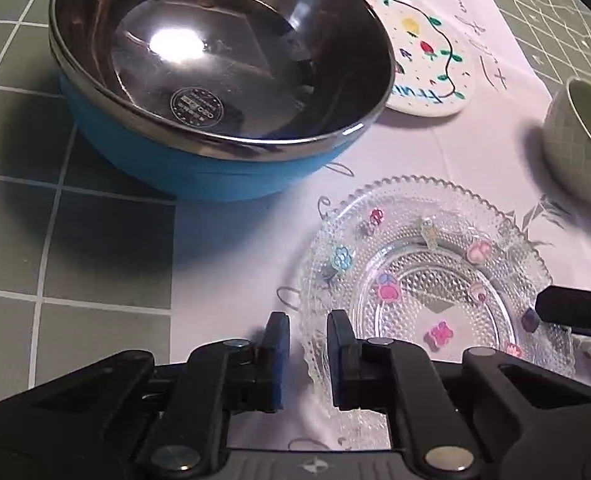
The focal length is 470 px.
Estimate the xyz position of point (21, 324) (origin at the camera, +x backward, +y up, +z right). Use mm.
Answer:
(-141, -31, -96)

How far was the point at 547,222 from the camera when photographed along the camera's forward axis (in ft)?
0.879

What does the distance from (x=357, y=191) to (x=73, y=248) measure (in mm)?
131

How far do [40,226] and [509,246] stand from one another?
0.729ft

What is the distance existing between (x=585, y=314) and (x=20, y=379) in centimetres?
23.4

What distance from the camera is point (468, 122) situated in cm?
28.5

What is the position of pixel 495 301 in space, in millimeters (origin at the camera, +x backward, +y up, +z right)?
(-216, -32, 99)

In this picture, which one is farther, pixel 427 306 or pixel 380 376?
pixel 427 306

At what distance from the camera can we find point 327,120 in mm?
173

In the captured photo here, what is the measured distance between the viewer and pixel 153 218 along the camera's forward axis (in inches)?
7.02

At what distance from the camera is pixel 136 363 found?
0.091 meters

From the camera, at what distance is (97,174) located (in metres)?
0.177

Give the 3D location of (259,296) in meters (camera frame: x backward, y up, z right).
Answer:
(-0.180, -0.022, -0.014)

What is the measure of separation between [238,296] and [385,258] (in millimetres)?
71

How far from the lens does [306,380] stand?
0.544 feet

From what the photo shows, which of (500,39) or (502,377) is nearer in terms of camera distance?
(502,377)

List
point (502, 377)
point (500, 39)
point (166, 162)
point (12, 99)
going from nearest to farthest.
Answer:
1. point (502, 377)
2. point (166, 162)
3. point (12, 99)
4. point (500, 39)

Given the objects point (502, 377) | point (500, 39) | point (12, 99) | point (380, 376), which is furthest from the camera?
point (500, 39)

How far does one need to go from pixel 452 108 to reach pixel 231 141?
19.6cm

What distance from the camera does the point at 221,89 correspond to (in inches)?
6.96

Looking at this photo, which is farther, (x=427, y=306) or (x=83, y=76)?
(x=427, y=306)

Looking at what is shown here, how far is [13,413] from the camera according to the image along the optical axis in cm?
6.6

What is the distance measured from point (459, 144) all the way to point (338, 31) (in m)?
0.123
